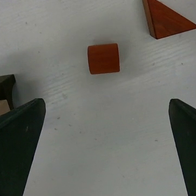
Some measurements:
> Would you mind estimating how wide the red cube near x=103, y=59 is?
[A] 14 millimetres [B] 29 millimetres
[B] 29 millimetres
